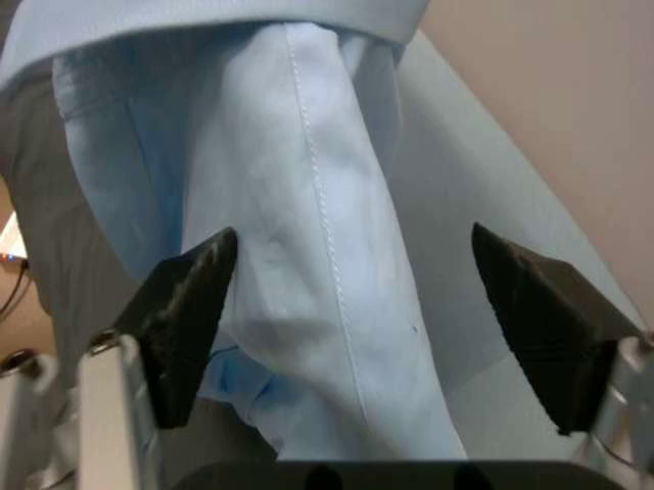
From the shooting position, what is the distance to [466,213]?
607 mm
